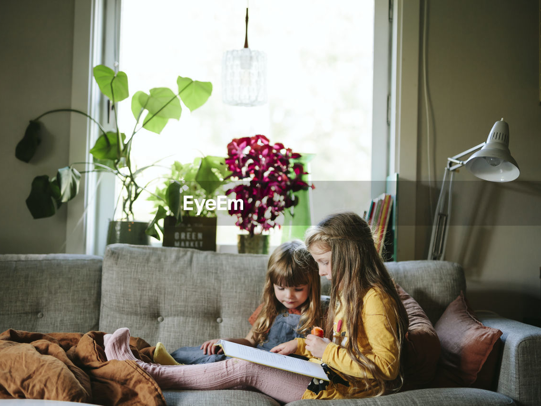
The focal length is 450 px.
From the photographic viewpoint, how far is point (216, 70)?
2.42m

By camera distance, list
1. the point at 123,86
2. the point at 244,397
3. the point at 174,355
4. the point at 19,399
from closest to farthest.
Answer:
the point at 19,399 → the point at 244,397 → the point at 174,355 → the point at 123,86

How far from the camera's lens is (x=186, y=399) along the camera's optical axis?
1.27 meters

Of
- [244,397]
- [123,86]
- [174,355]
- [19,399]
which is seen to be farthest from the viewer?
[123,86]

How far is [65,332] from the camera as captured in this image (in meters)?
1.66

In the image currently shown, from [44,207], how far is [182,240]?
0.63 metres

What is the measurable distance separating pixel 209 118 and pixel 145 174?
46cm

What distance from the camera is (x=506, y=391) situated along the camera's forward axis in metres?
1.34

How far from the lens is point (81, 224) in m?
2.20

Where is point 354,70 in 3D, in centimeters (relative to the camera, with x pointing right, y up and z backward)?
(46, 72, -244)

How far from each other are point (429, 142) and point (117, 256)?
5.18 ft

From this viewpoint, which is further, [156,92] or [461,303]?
[156,92]

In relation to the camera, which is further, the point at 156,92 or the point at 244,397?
the point at 156,92

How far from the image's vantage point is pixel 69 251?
2.18m

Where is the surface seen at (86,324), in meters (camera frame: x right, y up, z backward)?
(-0.71, -0.47, -1.70)

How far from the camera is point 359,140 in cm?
242

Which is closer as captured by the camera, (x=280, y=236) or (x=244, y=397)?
(x=244, y=397)

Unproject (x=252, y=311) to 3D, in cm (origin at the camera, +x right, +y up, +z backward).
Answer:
(-7, -42, -171)

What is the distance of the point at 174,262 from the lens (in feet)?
5.83

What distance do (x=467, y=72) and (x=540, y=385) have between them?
1.54m

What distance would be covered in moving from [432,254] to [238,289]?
98 centimetres

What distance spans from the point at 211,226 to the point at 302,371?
40.8 inches

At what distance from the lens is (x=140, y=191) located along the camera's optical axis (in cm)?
212
